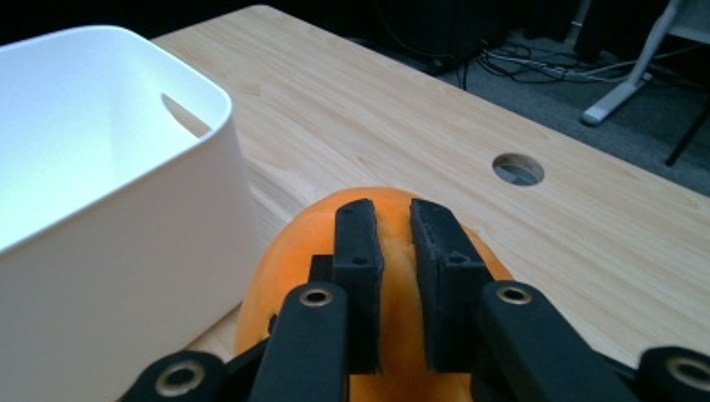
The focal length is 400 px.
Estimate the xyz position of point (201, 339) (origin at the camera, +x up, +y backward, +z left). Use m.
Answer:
(-0.095, -0.270, 0.106)

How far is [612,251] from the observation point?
321 mm

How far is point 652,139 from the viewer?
1.467 metres

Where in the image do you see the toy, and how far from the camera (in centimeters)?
(399,259), 9.5 centimeters

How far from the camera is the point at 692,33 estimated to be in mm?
1446

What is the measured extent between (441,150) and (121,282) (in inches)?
12.41

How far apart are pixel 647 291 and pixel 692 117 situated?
1740mm

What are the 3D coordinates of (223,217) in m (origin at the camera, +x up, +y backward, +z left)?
(-0.009, -0.218, 0.073)

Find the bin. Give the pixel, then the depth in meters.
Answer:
[135,204], 0.173 meters

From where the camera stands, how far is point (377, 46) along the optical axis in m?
1.765

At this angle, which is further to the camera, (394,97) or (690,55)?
(690,55)

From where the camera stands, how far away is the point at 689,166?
1.363 metres

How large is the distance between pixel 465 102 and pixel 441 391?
0.436m

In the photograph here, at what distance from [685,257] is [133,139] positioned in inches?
18.03

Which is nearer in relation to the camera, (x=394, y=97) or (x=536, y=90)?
(x=394, y=97)

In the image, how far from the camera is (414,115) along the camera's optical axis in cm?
45.7

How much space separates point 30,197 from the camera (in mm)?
301

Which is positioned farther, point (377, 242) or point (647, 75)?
point (647, 75)

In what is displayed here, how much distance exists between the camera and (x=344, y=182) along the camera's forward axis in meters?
0.380
